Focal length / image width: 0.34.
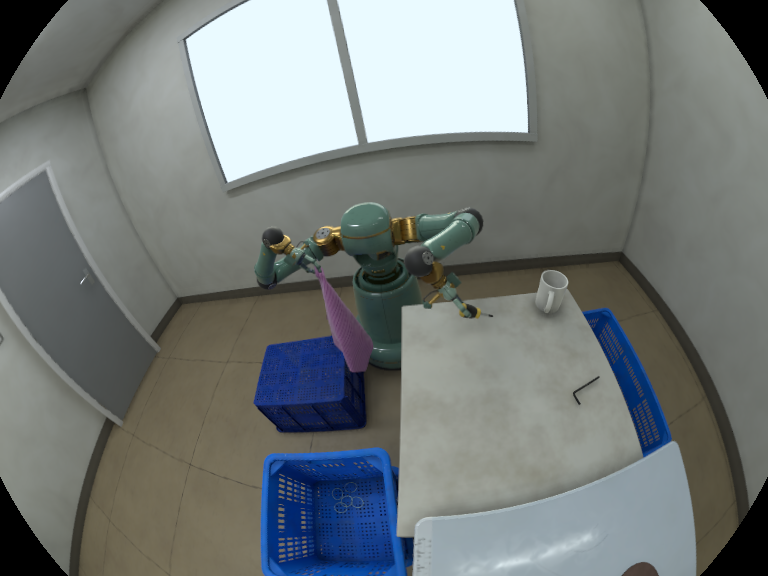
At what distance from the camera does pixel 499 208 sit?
4.944 feet

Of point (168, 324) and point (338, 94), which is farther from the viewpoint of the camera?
point (168, 324)

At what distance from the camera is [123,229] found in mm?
1517

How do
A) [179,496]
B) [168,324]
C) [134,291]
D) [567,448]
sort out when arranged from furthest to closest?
[168,324]
[134,291]
[179,496]
[567,448]

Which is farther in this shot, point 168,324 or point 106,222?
point 168,324

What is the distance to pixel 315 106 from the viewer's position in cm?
115.5

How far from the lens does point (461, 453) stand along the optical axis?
1.341ft

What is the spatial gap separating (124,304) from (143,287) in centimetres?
29.7

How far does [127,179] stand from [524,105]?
3101mm

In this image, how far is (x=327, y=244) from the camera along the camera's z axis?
928 millimetres

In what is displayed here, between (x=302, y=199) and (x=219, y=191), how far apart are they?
0.659 m

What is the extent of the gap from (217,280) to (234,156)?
1208 mm

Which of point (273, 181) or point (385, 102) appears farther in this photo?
point (273, 181)

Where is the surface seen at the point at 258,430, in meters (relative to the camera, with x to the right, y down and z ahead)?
(-0.695, 0.789, 1.160)

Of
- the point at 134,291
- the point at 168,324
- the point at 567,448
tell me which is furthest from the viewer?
the point at 168,324

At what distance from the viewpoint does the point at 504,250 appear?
1.710 m

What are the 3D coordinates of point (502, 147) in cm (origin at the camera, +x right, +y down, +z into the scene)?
(69.5, -82.4, 124.7)

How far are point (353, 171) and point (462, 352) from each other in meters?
1.244

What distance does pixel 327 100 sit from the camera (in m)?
1.133

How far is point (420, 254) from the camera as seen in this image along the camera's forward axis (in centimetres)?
52.4

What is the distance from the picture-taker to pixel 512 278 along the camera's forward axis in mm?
1743

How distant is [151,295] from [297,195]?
1.973 metres

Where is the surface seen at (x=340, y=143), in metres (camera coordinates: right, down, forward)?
(-0.249, -0.827, 1.303)
